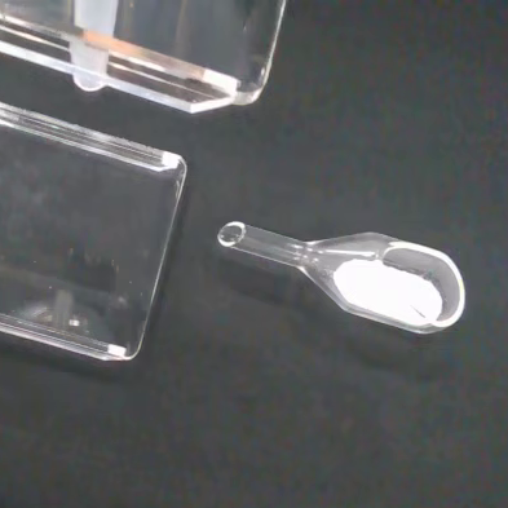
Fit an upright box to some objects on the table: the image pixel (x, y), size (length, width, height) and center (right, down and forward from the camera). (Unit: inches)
1. glass weighing funnel: [416, 288]; [4.1, 1.3, 0.8]; [1.4, 0.3, 13.3] in

